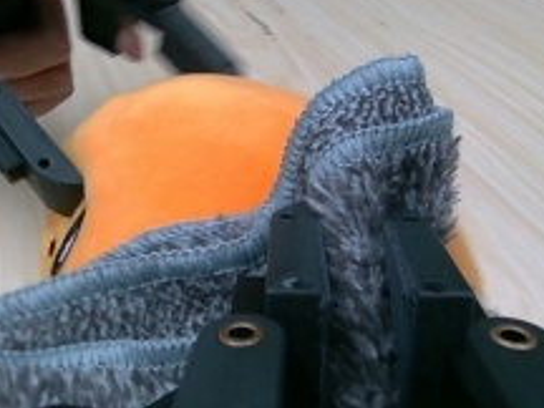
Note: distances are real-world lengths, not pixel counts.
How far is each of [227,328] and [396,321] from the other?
27mm

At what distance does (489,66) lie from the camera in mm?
355

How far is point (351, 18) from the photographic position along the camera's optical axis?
413 millimetres

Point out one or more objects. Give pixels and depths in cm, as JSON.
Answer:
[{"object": "limp grey cloth", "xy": [172, 321], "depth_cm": 10.4}]

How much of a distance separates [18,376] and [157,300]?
2.6 centimetres

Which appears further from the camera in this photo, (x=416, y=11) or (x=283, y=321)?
(x=416, y=11)

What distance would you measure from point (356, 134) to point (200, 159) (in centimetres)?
5.4

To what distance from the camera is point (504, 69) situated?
353 millimetres

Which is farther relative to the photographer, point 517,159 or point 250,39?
point 250,39

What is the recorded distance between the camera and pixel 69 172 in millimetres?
150

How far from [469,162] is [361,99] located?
0.19m

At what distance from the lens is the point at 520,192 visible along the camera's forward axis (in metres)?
0.27

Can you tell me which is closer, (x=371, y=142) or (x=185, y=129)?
(x=371, y=142)

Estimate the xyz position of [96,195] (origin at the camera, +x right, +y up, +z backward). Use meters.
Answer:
(-0.048, 0.002, -0.153)

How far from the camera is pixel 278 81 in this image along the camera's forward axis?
353mm

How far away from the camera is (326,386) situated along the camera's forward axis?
0.08m

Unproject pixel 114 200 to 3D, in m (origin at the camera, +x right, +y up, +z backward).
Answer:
(-0.043, 0.001, -0.151)

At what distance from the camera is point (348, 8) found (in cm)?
42.7
